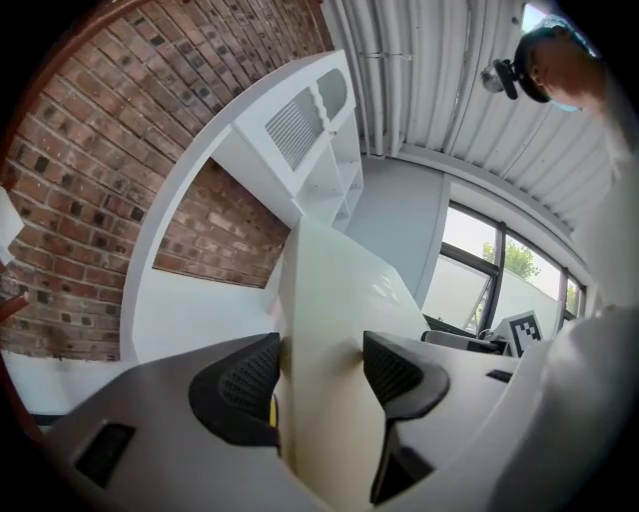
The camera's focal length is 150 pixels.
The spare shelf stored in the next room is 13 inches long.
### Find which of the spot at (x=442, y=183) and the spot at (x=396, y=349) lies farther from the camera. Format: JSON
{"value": "spot at (x=442, y=183)"}

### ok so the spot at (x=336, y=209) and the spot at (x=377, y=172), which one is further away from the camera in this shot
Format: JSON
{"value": "spot at (x=377, y=172)"}

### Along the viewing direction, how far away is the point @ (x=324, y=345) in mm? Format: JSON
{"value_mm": 93}

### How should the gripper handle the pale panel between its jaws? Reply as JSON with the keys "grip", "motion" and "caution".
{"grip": "close both black pads evenly on opposite faces of the panel", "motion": "move it slowly and steadily", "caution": "avoid twisting it or knocking the white shelving nearby"}

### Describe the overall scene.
A gripper with black pads is positioned around a pale, flat panel in a room with a brick wall and white shelving. Windows on the right let in daylight and show some greenery outside. A person wearing headgear with a device on it is visible at the upper right, beneath a white ribbed ceiling.

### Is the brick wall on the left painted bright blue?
No, the brick wall is reddish-brown with some darker bricks.

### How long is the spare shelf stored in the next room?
The spare shelf is 13 inches long.

